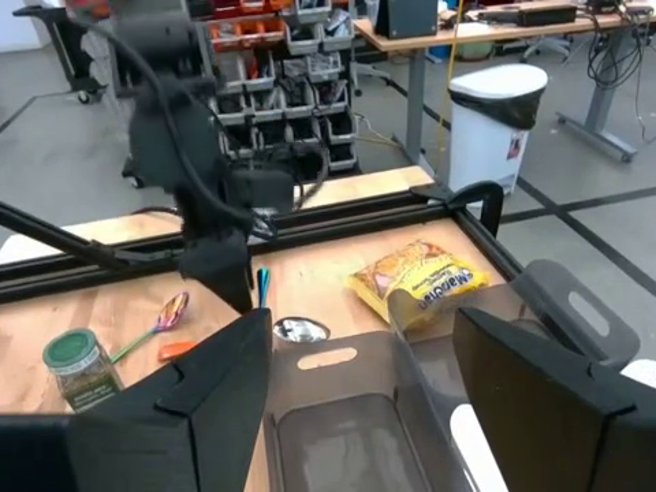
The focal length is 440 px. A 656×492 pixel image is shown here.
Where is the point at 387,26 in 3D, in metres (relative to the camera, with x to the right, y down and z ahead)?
(0.277, -1.030, 2.084)

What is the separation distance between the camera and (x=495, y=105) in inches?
77.36

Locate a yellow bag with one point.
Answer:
[418,283]

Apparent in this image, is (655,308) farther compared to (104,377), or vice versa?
(655,308)

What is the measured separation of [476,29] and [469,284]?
2.031 m

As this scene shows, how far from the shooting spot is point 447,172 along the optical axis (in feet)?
8.361

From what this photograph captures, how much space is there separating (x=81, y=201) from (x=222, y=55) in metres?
1.199

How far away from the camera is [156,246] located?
26.11 inches

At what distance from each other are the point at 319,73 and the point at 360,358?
6.408 ft

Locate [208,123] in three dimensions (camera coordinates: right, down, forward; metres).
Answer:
(-0.087, -0.089, 0.319)

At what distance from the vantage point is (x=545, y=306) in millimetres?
489

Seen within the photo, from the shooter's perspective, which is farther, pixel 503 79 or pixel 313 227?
pixel 503 79

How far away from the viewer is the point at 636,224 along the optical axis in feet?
6.883

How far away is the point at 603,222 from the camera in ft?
7.012

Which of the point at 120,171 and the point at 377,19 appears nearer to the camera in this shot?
the point at 377,19

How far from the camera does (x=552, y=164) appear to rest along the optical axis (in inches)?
104.20

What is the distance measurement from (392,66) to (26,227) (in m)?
4.173

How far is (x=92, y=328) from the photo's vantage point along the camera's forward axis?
21.98 inches
